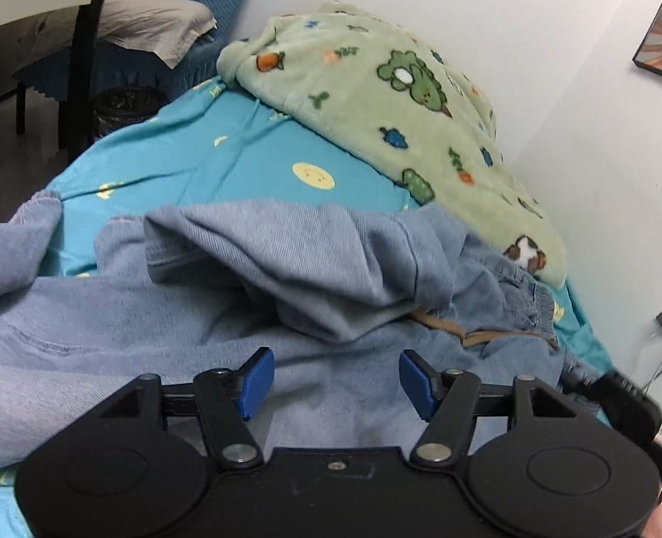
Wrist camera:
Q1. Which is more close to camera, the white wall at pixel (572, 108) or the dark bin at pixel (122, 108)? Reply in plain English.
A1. That's the dark bin.

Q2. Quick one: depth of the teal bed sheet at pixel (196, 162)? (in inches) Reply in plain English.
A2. 15.4 inches, roughly.

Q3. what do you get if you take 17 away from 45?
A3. taking 17 away from 45 leaves 28.

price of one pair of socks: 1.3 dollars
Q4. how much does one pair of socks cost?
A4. 1.3 dollars

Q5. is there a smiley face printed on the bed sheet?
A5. yes, a yellow one

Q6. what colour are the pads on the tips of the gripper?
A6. blue

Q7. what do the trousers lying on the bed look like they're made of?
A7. denim

